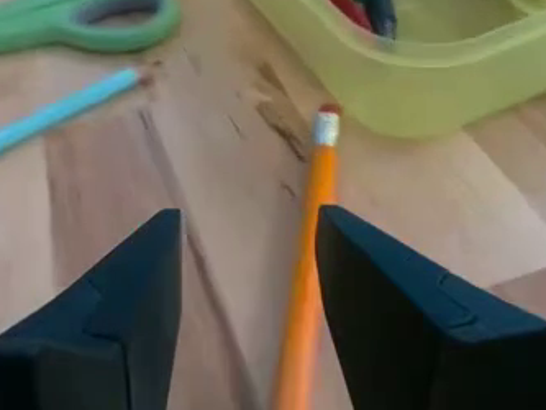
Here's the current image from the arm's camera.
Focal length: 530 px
Prompt: Which side of the orange pencil at pixel (304, 282), right or left from the camera's view, is farther from the green-handled scissors at pixel (4, 27) for a hand to reach in?
Response: right

Prompt: Hooking the green-handled scissors at pixel (4, 27) and towing it leftward across the picture would take it which way, away from the centre or toward the centre?
Response: away from the centre

Prompt: Moving straight from the camera at a steady speed, which of the orange pencil at pixel (304, 282) or the green-handled scissors at pixel (4, 27) would be reached sooner?
Response: the orange pencil

